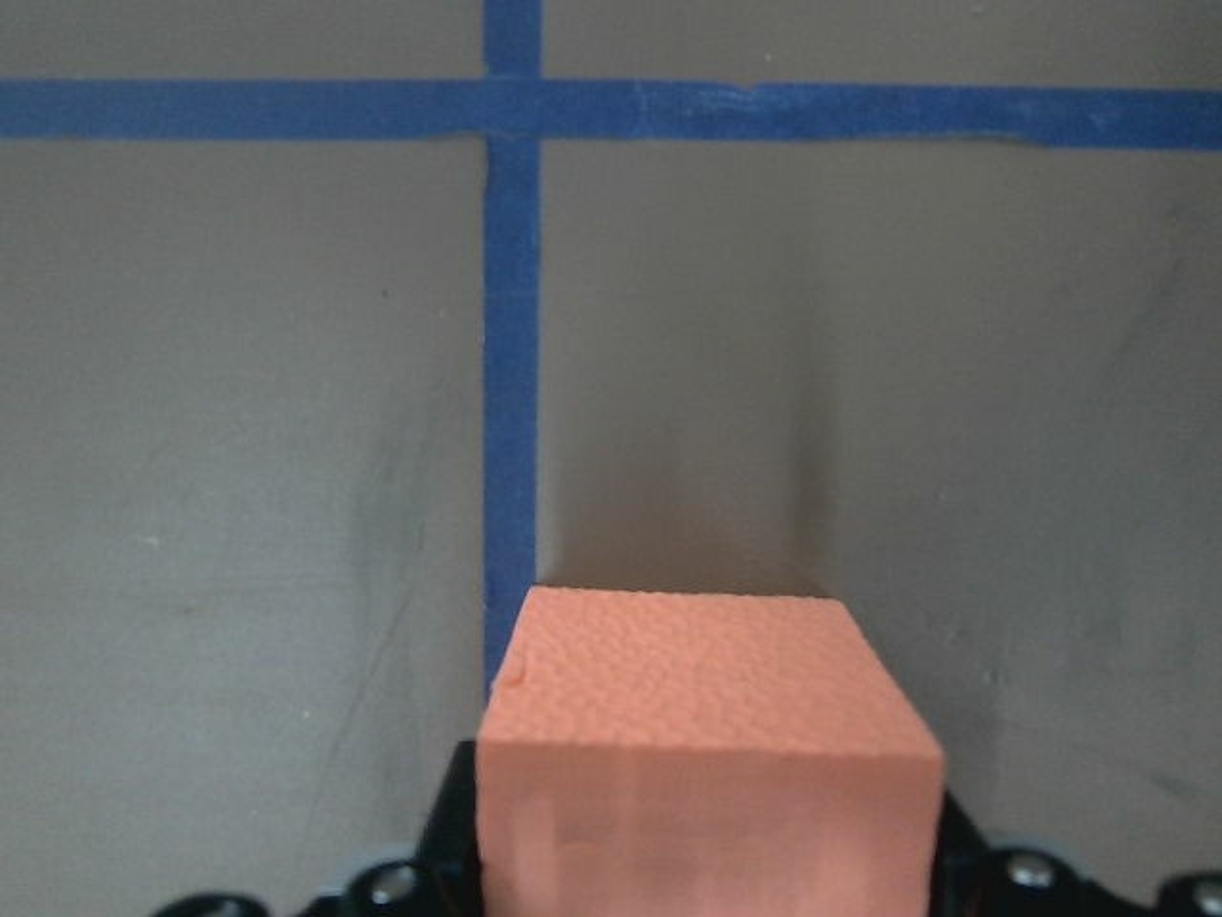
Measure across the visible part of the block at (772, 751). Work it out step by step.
Physical size ≈ 5.7 cm
Endpoints: (478, 751), (940, 751)
Apparent size = 940 - 478 = 462 px
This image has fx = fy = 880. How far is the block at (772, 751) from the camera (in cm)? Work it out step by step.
Distance = focal length × physical size / apparent size = 880 × 5.7 / 462 = 10.9 cm
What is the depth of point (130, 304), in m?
0.161
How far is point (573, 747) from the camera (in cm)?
10.8
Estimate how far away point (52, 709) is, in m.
0.176
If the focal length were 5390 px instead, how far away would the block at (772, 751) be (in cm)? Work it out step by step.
Distance = focal length × physical size / apparent size = 5390 × 5.7 / 462 = 66.5 cm
